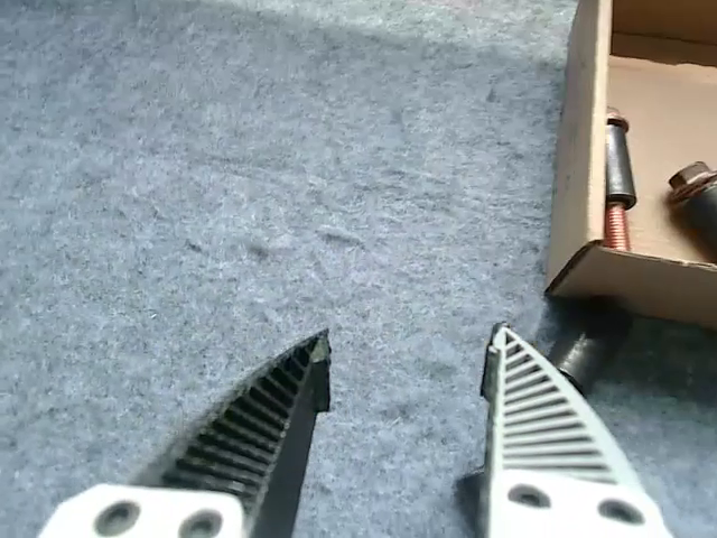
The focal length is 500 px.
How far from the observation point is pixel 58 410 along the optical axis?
19.7cm

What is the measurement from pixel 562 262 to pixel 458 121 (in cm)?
9.2

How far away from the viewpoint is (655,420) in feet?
0.593

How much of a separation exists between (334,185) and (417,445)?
0.382 feet

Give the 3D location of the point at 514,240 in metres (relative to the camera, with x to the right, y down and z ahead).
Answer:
(0.066, -0.012, 0.213)

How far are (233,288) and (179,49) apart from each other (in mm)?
144

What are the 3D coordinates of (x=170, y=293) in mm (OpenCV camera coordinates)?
(-79, 10, 214)

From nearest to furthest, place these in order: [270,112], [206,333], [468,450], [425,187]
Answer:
[468,450]
[206,333]
[425,187]
[270,112]

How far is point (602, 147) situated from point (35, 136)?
0.258 m

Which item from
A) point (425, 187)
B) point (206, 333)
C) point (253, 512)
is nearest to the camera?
point (253, 512)

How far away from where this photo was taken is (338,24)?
0.887 ft

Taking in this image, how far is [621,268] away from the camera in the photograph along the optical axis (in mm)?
165

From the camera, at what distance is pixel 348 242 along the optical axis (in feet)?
0.713

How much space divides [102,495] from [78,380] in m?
0.146

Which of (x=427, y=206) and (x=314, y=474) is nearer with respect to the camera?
(x=314, y=474)

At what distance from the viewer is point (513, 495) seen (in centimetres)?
7.9

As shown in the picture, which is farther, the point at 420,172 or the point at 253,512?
the point at 420,172

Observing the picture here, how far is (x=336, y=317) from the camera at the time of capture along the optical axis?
204mm

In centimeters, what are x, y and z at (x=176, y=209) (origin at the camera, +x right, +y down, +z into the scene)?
(-8.3, -2.7, 23.0)

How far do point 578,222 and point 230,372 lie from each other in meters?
0.139

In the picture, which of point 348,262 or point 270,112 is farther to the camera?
point 270,112

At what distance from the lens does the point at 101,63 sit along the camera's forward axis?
0.887ft

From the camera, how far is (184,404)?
194 millimetres
